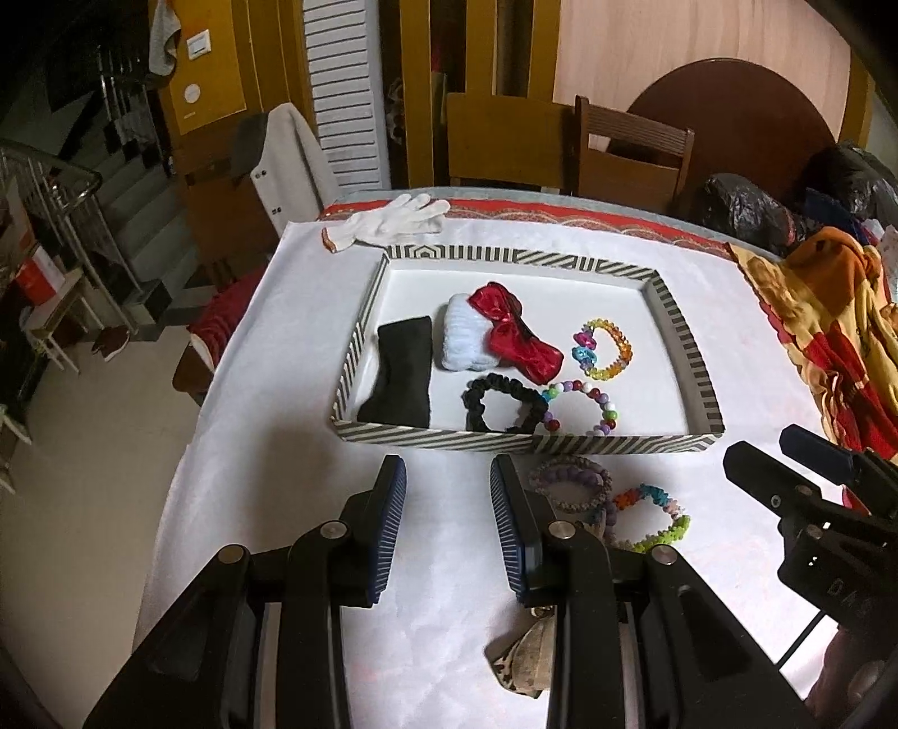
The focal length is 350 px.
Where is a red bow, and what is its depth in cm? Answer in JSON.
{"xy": [512, 340], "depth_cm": 28.6}
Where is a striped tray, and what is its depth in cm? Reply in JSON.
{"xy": [696, 391], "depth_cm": 27.3}
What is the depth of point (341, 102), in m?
0.736
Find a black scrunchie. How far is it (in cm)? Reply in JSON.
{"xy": [494, 381], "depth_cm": 28.9}
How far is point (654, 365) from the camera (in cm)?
31.2
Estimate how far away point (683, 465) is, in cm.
24.9
